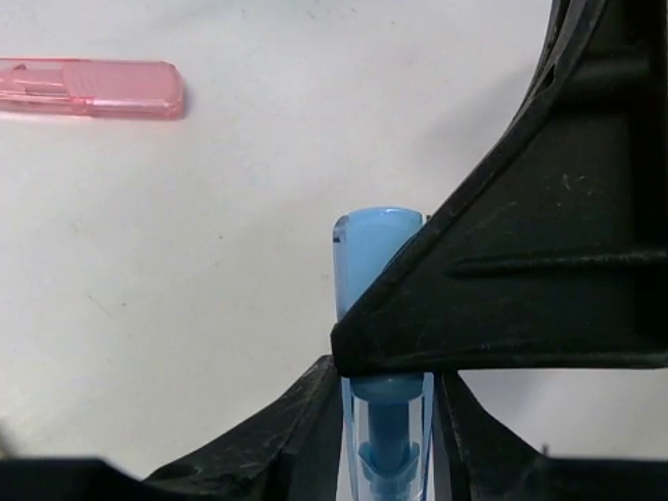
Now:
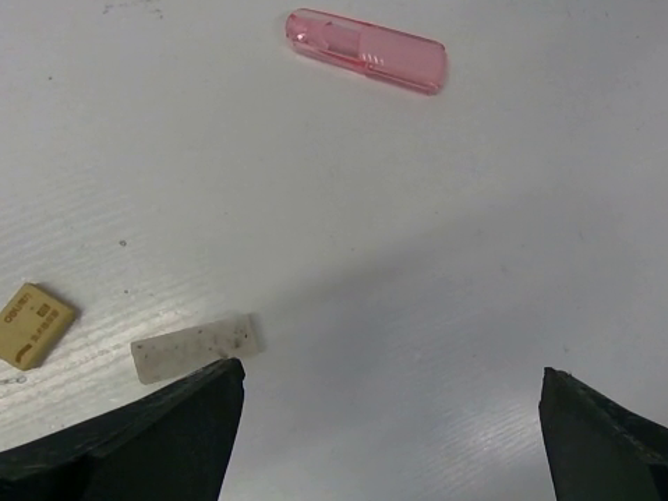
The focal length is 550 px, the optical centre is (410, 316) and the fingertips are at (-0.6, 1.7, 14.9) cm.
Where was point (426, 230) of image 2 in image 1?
[213, 259]
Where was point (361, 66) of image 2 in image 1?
[81, 107]
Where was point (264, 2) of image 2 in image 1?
out of view
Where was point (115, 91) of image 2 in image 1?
out of view
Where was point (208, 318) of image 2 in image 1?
out of view
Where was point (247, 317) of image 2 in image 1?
out of view
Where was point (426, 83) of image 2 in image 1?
[162, 106]
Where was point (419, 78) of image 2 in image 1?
[152, 104]
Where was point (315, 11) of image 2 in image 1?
[1, 59]
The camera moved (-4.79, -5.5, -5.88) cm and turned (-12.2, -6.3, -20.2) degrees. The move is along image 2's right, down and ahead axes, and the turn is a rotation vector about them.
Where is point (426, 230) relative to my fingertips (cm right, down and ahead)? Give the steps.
Match in image 1: (213, 259)
Lens distortion: small
With the camera's turn undone = (213, 259) rotated by (12.2, 6.3, 20.2) degrees = (322, 85)
Disparity in y = 85 - 230 = -145 px
Pixels from centre = 85 - 316 = -231 px
Depth = (focal length * move down - pixels from centre * move ahead) / disparity = (550 * (-5.5) - (-231) * (-5.88)) / (-145) = (-3025 - 1358.28) / (-145) = -4383.28 / (-145) = 30.2 cm
Right of the camera = (x - centre x) * depth / focal length = (426 - 410) * 30.2 / 550 = 0.9 cm
Down from the camera = (y - centre y) * depth / focal length = (230 - 316) * 30.2 / 550 = -4.7 cm
Offset = (right, down, depth) - fingertips = (0.9, -4.7, 30.2) - (-0.6, 1.7, 14.9) = (1.5, -6.4, 15.3) cm
If I closed now, would that point be between the fingertips? no
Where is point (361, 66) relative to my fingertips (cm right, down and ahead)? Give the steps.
Match in image 1: (81, 107)
Lens distortion: small
With the camera's turn undone = (81, 107) rotated by (12.2, 6.3, 20.2) degrees = (239, -127)
Disparity in y = -127 - 66 = -193 px
Pixels from centre = -127 - 316 = -443 px
Depth = (focal length * move down - pixels from centre * move ahead) / disparity = (550 * (-5.5) - (-443) * (-5.88)) / (-193) = (-3025 - 2604.84) / (-193) = -5629.84 / (-193) = 29.2 cm
Right of the camera = (x - centre x) * depth / focal length = (361 - 410) * 29.2 / 550 = -2.6 cm
Down from the camera = (y - centre y) * depth / focal length = (66 - 316) * 29.2 / 550 = -13.3 cm
Offset = (right, down, depth) - fingertips = (-2.6, -13.3, 29.2) - (-0.6, 1.7, 14.9) = (-2.0, -15.0, 14.3) cm
If I closed now, would that point be between the fingertips? no
